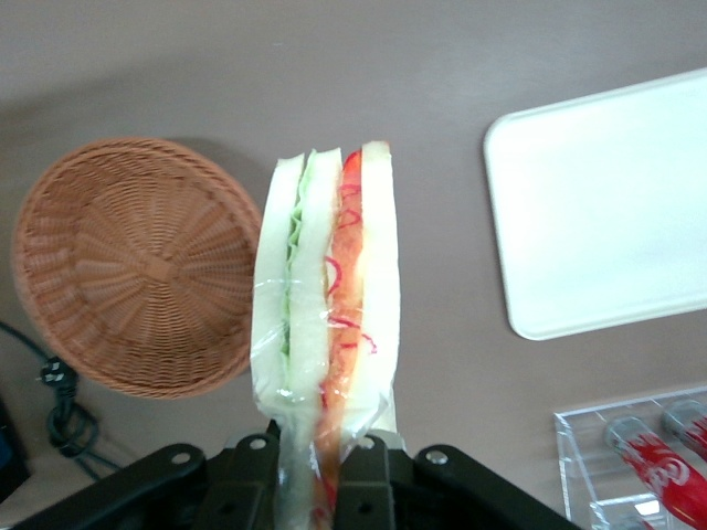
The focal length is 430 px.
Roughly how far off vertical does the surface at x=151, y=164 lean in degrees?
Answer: 30 degrees
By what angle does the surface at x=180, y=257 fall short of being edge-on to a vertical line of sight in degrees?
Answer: 86 degrees
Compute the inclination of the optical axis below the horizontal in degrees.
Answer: 76 degrees
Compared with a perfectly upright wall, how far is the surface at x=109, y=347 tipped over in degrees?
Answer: 34 degrees
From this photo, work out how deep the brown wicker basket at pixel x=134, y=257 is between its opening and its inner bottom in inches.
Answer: 1.7 inches
